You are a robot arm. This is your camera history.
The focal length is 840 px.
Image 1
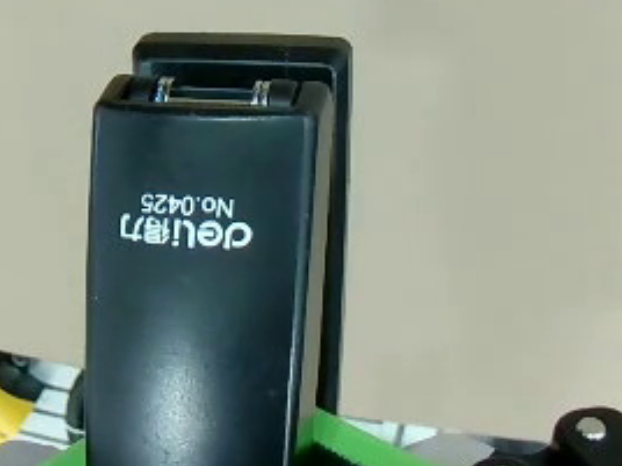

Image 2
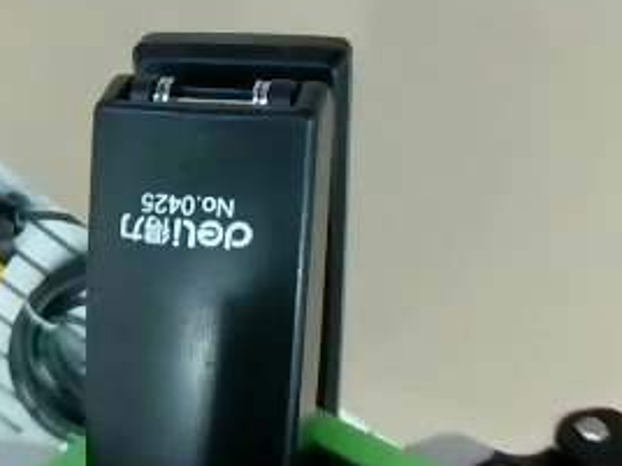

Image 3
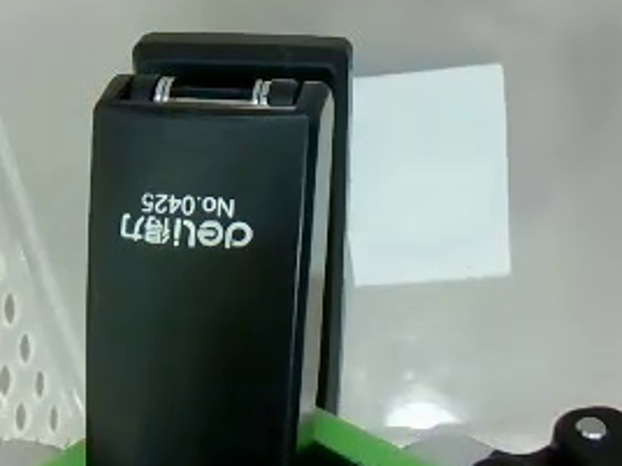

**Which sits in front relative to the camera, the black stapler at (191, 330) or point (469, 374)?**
The black stapler at (191, 330)

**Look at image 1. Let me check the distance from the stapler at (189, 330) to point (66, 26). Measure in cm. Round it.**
About 30 centimeters

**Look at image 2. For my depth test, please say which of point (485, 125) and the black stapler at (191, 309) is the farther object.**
Point (485, 125)

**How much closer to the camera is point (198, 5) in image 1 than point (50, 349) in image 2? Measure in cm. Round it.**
21 centimeters

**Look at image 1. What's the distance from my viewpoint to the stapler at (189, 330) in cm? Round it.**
About 10 centimeters

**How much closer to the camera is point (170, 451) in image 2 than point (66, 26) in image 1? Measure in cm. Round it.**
26 centimeters

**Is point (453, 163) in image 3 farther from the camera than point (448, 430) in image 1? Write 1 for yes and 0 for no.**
0

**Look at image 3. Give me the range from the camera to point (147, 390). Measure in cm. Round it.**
About 10 centimeters

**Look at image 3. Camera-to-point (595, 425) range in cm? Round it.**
About 12 centimeters

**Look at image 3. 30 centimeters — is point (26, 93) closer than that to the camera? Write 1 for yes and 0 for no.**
1

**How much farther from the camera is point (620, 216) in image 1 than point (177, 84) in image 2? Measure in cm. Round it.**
28 centimeters

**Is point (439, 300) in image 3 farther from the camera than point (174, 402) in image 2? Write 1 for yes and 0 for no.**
1

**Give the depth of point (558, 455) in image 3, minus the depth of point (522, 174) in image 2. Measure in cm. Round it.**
-24 centimeters

